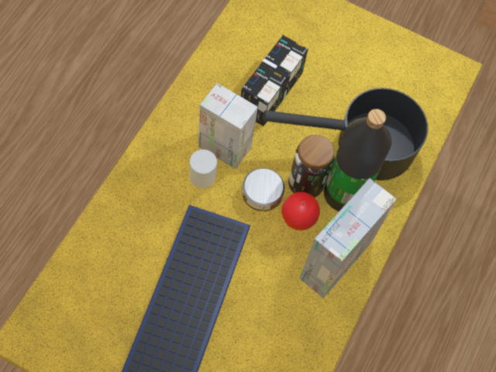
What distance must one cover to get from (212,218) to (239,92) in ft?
1.02

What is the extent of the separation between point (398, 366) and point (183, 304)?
1.04 metres

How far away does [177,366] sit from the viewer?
4.868ft

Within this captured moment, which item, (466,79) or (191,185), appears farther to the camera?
(466,79)

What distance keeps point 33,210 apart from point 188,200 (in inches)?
39.19

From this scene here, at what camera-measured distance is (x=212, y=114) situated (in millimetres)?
1551

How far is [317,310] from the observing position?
156.7cm

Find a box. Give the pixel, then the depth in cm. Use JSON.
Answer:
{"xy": [275, 77], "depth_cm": 167.8}

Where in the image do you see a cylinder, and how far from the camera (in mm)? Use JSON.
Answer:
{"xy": [202, 168], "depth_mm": 1604}

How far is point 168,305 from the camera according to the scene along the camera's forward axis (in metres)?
1.53

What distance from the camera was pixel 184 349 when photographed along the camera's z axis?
59.01 inches

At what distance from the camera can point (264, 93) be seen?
65.30 inches

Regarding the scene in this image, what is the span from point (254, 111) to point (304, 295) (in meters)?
0.37

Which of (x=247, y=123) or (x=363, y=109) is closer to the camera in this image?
(x=247, y=123)

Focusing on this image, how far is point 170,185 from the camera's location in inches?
65.31

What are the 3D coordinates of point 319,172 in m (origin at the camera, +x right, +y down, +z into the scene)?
(0.137, -0.026, 1.553)

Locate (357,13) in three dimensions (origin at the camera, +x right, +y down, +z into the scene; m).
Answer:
(0.253, -0.398, 1.882)

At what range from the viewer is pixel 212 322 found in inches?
60.15

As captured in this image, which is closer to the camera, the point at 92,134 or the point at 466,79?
the point at 466,79
